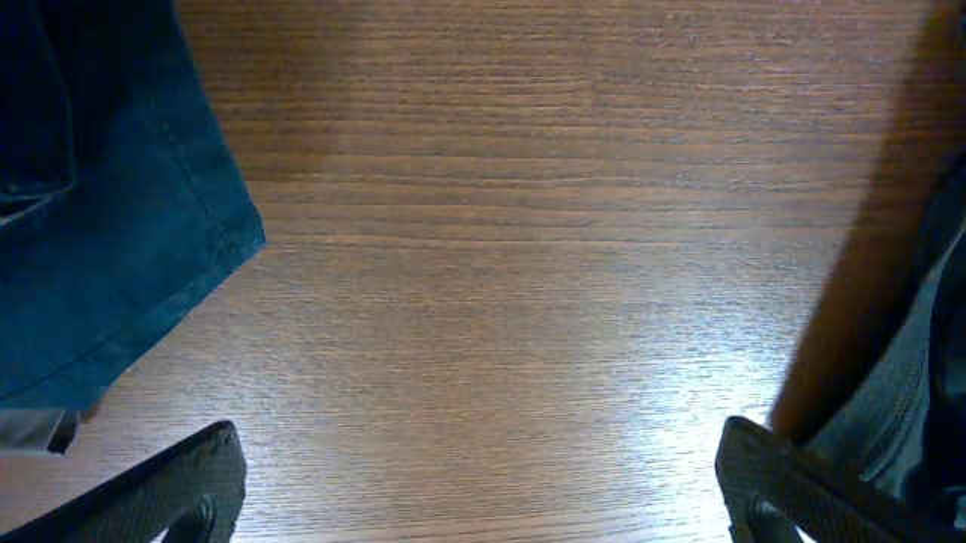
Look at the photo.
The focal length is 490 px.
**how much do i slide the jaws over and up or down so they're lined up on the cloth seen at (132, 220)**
left by 0.085 m, up by 0.031 m

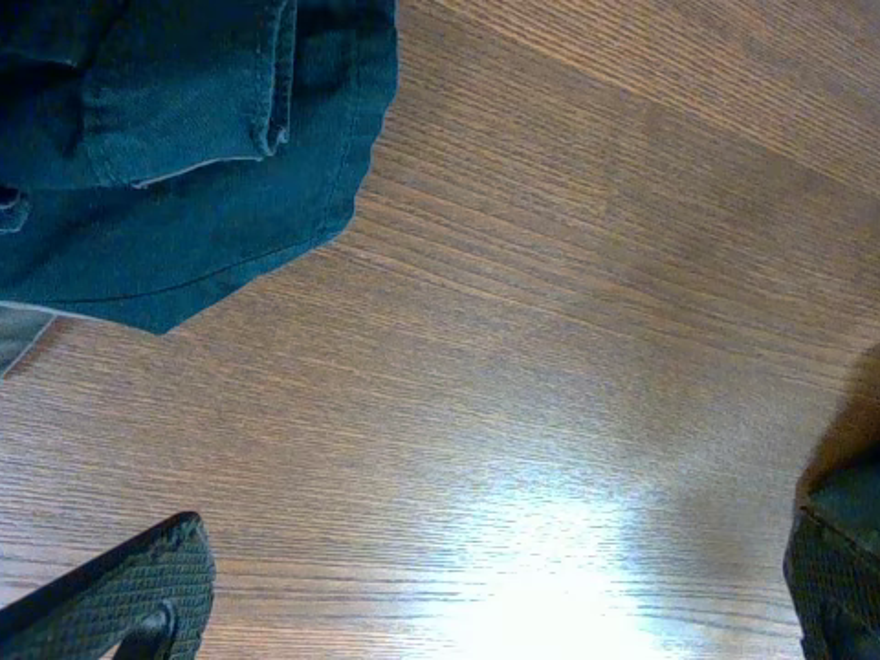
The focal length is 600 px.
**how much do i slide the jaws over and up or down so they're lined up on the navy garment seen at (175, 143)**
left by 0.068 m, up by 0.053 m

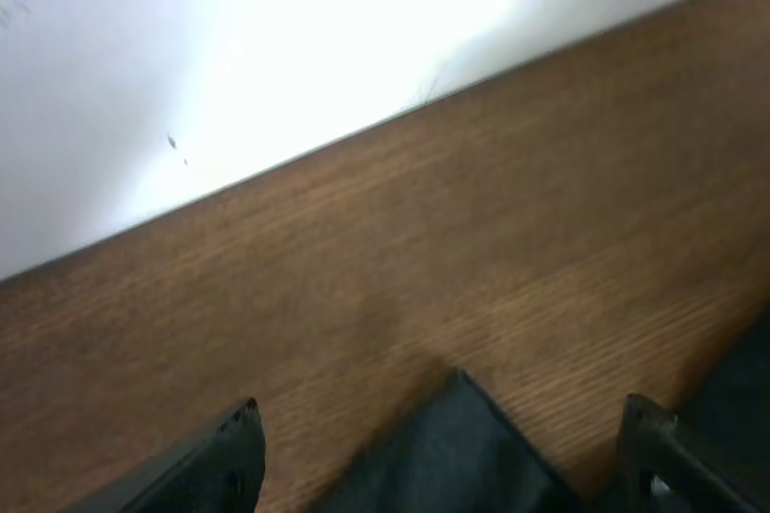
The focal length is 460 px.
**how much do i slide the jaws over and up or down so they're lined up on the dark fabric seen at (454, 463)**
right by 0.004 m, down by 0.059 m

